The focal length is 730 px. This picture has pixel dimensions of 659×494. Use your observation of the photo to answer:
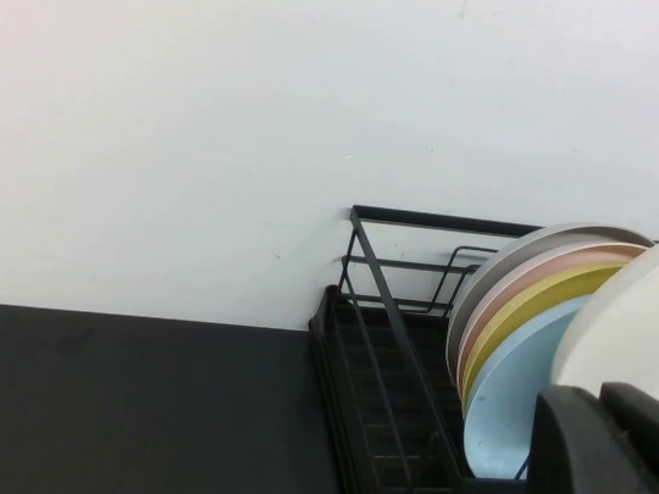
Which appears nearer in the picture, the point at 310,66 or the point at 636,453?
the point at 636,453

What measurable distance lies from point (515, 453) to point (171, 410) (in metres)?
0.263

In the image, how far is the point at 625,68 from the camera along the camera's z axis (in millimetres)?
618

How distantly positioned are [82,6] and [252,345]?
31.8cm

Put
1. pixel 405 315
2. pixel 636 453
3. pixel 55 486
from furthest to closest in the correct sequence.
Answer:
pixel 405 315, pixel 55 486, pixel 636 453

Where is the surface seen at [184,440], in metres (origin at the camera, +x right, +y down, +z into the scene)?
(-0.110, 0.148, 0.559)

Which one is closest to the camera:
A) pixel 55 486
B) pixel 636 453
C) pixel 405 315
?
pixel 636 453

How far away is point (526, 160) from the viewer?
65.4 cm

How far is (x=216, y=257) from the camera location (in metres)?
0.663

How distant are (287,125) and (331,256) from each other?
0.140 metres

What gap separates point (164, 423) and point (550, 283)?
30.7 cm

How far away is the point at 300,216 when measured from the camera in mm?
652

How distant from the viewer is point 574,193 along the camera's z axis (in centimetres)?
68.0

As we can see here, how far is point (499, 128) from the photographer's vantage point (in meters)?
0.632

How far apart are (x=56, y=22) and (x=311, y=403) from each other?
0.360 meters

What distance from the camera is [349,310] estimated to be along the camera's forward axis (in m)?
0.714

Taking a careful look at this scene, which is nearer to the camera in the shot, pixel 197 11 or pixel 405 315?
pixel 197 11

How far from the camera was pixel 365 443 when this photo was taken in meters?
0.562

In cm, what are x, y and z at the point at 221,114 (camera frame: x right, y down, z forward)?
(-8.6, -10.6, 58.7)

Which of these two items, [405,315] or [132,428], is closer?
[132,428]

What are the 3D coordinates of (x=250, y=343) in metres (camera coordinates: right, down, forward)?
(-0.072, 0.089, 0.674)

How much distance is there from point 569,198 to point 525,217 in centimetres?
4.2

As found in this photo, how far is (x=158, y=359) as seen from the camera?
626mm
